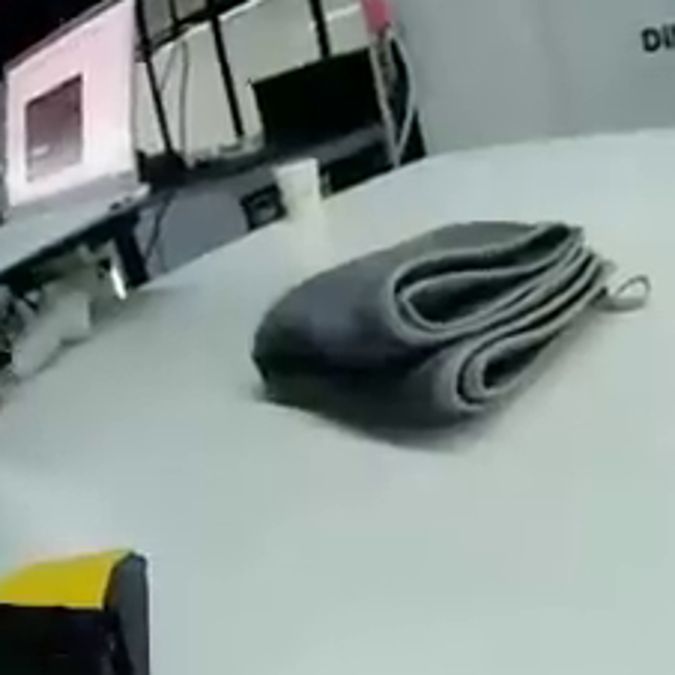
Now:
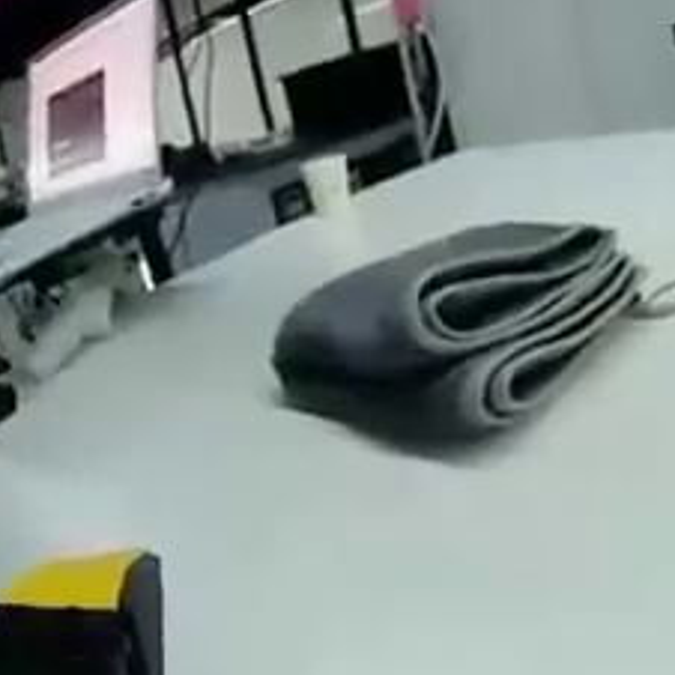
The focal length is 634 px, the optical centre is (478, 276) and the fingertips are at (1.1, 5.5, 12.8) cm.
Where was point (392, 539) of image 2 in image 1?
[373, 521]
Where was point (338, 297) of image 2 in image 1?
[316, 292]
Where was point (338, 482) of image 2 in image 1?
[319, 474]
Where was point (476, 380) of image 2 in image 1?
[450, 370]
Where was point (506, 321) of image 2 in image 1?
[478, 313]
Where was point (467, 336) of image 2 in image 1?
[441, 327]
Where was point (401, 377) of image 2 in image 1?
[378, 368]
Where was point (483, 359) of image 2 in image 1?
[457, 349]
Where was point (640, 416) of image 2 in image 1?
[608, 403]
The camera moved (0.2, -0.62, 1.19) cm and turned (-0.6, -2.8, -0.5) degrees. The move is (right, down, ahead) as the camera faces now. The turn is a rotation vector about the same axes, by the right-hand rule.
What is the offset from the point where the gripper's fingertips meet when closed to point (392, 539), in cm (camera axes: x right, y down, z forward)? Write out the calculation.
In image 1: (373, 521)
Lens distortion: significant, but it mostly cancels in the depth
Corrected for the turn = (373, 521) rotated by (0.6, 2.8, 0.5) degrees = (403, 511)
Disparity in y = 511 - 539 = -28 px
Pixels from centre = 511 - 276 = 235 px
Depth = (focal length * move down - pixels from centre * move ahead) / disparity = (634 * (-0.62) - 235 * 1.19) / (-28) = (-393.08 - 279.65) / (-28) = -672.73 / (-28) = 24.0 cm
Right of the camera ~ -3.5 cm
Down from the camera ~ 10.7 cm
From the fingertips = (right, down, depth) - fingertips = (-3.5, 10.7, 24.0) - (1.1, 5.5, 12.8) = (-4.6, 5.2, 11.2) cm
Between the fingers? no
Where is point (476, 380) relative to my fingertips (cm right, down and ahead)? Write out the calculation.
In image 1: (450, 370)
Lens distortion: small
Corrected for the turn = (450, 370) rotated by (0.6, 2.8, 0.5) degrees = (480, 363)
Disparity in y = 363 - 380 = -17 px
Pixels from centre = 363 - 276 = 87 px
Depth = (focal length * move down - pixels from centre * move ahead) / disparity = (634 * (-0.62) - 87 * 1.19) / (-17) = (-393.08 - 103.53) / (-17) = -496.61 / (-17) = 29.2 cm
Right of the camera = (x - centre x) * depth / focal length = (476 - 478) * 29.2 / 634 = -0.1 cm
Down from the camera = (y - centre y) * depth / focal length = (380 - 276) * 29.2 / 634 = 4.8 cm
From the fingertips = (right, down, depth) - fingertips = (-0.1, 4.8, 29.2) - (1.1, 5.5, 12.8) = (-1.2, -0.7, 16.4) cm
Between the fingers? no
